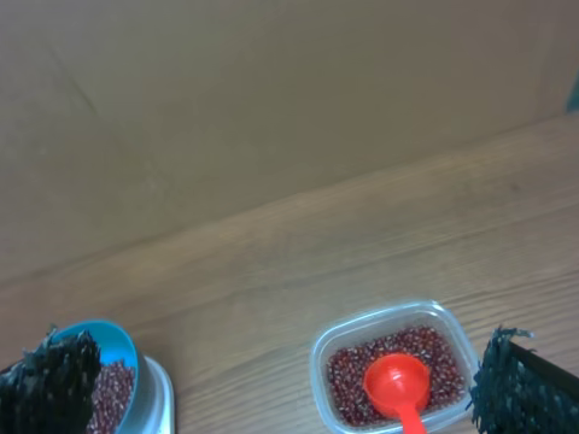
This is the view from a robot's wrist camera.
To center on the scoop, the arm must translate right.
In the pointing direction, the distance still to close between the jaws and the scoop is 23.6 centimetres.
